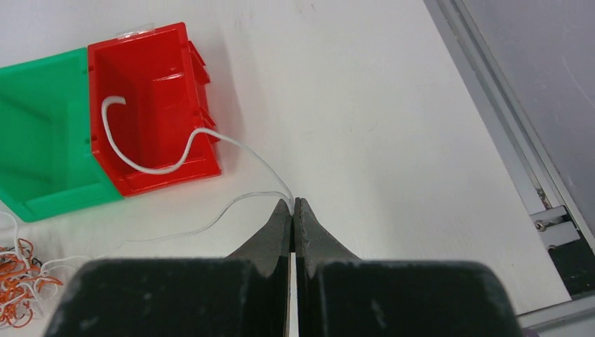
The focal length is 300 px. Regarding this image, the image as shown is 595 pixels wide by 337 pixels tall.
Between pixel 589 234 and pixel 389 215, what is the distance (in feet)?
0.763

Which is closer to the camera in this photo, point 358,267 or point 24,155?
point 358,267

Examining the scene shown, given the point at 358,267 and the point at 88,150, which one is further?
the point at 88,150

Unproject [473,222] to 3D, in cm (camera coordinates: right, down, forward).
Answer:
(20.1, 6.0, 34.2)

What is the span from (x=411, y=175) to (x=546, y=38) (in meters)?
0.224

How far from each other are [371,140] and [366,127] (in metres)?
0.019

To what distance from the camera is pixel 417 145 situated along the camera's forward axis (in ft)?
1.217

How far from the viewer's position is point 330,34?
42.4cm

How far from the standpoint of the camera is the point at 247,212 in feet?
1.203

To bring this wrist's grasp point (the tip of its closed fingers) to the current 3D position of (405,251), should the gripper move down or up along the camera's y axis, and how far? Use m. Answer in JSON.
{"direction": "down", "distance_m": 0.075}

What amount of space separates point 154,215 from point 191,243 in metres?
0.061

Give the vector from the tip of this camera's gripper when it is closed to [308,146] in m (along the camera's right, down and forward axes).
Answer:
(0.017, -0.046, 0.233)

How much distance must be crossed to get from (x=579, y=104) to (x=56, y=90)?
0.639 m

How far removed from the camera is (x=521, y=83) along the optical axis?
0.402 m

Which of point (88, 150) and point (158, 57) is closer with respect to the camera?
point (88, 150)

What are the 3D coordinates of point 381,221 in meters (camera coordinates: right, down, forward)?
(0.099, 0.060, 0.351)

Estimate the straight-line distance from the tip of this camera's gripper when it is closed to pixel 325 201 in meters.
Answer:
0.217

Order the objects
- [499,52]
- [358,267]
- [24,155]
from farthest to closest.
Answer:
[499,52] > [24,155] > [358,267]

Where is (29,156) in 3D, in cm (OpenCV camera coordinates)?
(-32.5, -1.6, 36.7)

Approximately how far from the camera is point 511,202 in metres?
0.344

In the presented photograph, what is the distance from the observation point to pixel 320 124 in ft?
1.275

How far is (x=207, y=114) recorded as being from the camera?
0.339 meters

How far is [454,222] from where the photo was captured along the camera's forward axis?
343 mm

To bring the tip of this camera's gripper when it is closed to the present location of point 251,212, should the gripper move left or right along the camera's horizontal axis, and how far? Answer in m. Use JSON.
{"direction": "left", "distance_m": 0.052}

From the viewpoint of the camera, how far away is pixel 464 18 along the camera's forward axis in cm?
44.1

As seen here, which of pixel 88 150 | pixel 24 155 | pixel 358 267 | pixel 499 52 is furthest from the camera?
pixel 499 52

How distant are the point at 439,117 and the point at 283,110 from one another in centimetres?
19.8
